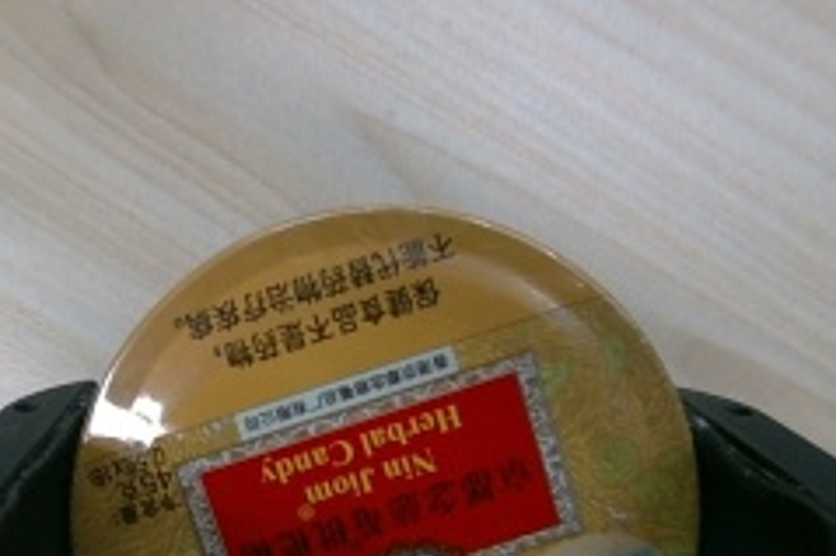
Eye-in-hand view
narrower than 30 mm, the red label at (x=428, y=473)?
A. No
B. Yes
B. Yes
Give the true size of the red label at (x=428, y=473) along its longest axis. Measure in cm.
3.1 cm
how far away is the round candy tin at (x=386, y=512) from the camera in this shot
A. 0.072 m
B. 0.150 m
A. 0.072 m
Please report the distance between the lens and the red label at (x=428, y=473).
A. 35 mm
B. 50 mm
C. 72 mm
C. 72 mm
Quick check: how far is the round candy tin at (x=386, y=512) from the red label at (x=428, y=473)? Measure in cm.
0.5 cm
